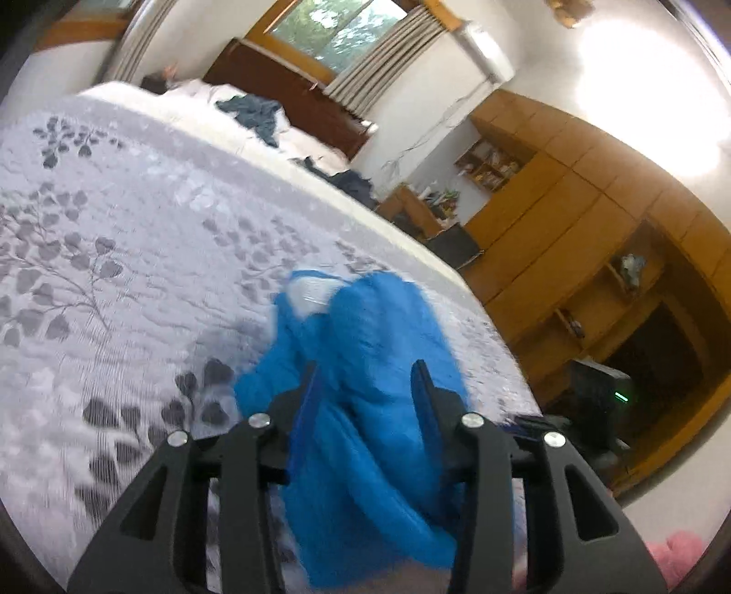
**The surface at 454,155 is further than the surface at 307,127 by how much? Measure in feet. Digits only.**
2.5

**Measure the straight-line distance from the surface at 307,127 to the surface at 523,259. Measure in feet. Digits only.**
7.3

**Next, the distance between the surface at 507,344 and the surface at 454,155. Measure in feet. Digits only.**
8.2

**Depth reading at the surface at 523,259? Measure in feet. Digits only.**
5.8

